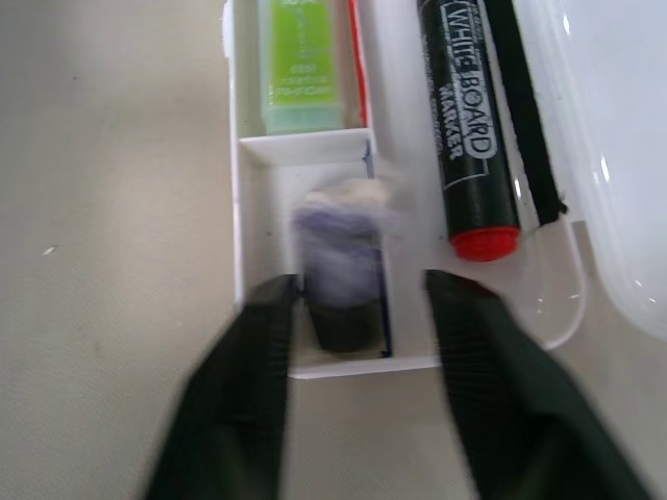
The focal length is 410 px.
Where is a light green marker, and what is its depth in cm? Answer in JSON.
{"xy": [302, 101], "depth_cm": 11.4}
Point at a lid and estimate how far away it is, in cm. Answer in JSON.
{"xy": [577, 56], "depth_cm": 11.6}
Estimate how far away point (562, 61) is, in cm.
11.9
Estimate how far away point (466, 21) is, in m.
0.122
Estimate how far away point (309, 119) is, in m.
0.115
